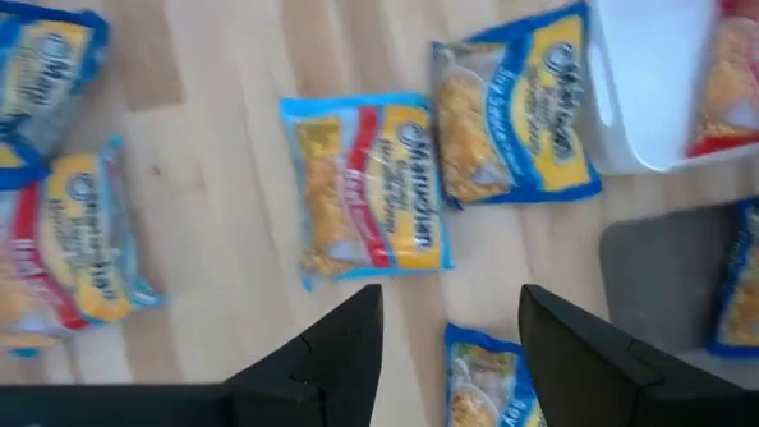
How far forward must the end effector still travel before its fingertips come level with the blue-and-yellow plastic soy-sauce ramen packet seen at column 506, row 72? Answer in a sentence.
The along-axis distance from the fingertips to the blue-and-yellow plastic soy-sauce ramen packet seen at column 506, row 72 works out to 22.7 centimetres.
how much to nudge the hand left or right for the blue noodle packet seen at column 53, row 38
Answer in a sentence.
Measured left/right from the fingertips, the blue noodle packet seen at column 53, row 38 sits 26.3 centimetres left.
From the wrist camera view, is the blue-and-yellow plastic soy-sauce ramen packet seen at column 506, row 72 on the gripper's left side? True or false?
false
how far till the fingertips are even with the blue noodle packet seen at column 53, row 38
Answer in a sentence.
The forward offset of the blue noodle packet seen at column 53, row 38 from the gripper's fingertips along the tool axis is 21.7 centimetres.
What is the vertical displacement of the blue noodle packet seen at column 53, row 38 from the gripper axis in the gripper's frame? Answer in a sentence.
The vertical component of the blue noodle packet seen at column 53, row 38's offset from the gripper axis, in the wrist image, is 8.2 centimetres up.
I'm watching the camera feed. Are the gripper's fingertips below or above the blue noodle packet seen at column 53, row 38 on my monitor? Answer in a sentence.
The gripper's fingertips appear below the blue noodle packet seen at column 53, row 38 in the photo.
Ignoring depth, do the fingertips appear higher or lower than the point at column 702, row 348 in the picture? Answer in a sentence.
In the picture, the fingertips appear higher than the point at column 702, row 348.
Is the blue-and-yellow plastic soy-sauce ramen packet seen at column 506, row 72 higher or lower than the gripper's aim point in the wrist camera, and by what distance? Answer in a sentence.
In the gripper frame, the vertical correction needed to align with the blue-and-yellow plastic soy-sauce ramen packet seen at column 506, row 72 is 6.1 centimetres up.
